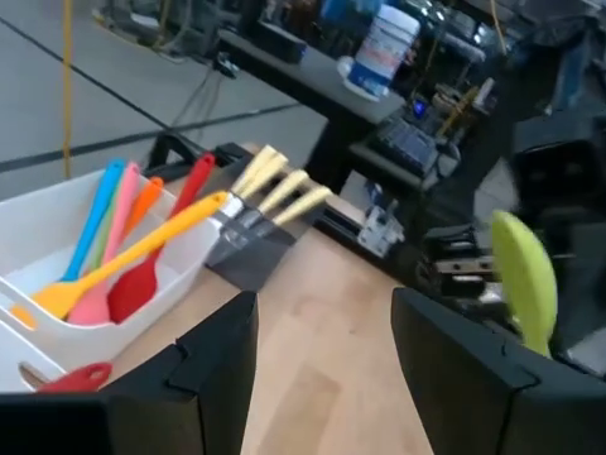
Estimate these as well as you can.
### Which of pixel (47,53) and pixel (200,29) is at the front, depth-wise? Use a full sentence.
Comparing how far pixel (47,53) and pixel (200,29) are from the camera, the nearer is pixel (47,53).

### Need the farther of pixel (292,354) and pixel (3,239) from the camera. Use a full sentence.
Comparing pixel (3,239) and pixel (292,354), the more distant object is pixel (292,354).

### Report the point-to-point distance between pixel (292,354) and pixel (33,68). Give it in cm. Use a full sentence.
Pixel (33,68) lies at a distance from pixel (292,354) of about 307.3 cm.

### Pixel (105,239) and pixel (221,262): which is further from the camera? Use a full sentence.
Between pixel (105,239) and pixel (221,262), the more distant from the lens is pixel (221,262).

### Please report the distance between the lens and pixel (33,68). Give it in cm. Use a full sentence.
Pixel (33,68) has a depth from the camera of 263.1 cm.

